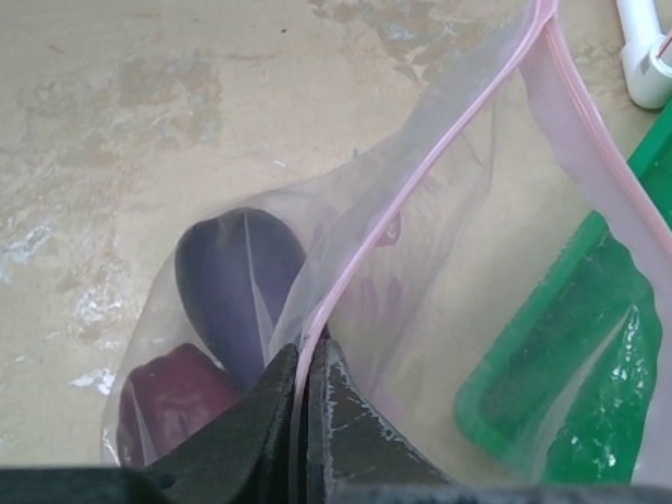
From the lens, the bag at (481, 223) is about 432 mm away.
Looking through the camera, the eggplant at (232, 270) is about 344 mm away.
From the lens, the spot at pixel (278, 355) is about 129 mm away.
